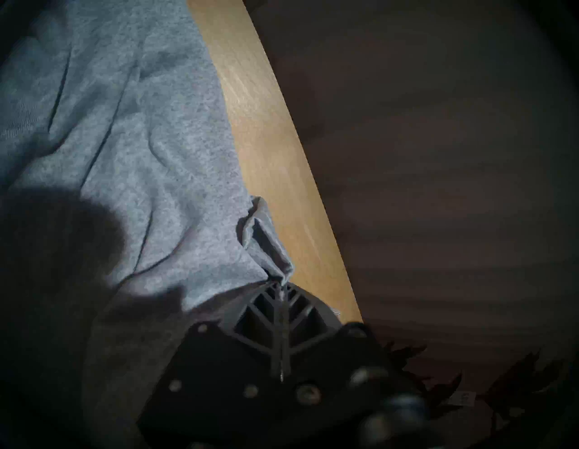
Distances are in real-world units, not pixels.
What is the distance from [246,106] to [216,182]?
0.237 feet

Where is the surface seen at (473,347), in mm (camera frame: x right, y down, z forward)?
(932, 616, 888)

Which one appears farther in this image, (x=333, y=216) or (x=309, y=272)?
(x=333, y=216)

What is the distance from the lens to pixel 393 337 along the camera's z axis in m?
1.13

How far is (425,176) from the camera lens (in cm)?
63.9

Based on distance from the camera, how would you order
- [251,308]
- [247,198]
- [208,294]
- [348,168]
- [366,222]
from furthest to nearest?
[366,222] > [348,168] > [247,198] > [208,294] > [251,308]

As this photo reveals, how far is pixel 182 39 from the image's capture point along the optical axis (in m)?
0.12

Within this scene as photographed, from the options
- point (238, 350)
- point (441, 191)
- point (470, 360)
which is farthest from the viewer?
point (470, 360)

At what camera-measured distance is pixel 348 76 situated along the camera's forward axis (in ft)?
1.96

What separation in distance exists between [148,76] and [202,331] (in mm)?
131

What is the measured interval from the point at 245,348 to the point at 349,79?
73.1 centimetres

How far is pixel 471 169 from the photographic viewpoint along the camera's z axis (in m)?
0.56

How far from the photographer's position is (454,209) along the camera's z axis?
636 mm

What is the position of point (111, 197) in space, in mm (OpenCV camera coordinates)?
(-81, -12, 93)

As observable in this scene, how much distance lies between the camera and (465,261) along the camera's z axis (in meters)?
0.70

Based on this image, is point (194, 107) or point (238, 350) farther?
point (194, 107)

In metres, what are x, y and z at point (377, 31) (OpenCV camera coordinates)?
(0.242, -0.504, 0.490)

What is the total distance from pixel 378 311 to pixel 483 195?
737mm

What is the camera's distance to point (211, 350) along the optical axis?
0.07m

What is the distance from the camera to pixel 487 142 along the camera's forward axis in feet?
1.63

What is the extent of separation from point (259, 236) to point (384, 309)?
1.10m

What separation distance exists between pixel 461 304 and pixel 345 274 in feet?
2.84

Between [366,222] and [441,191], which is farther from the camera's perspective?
[366,222]
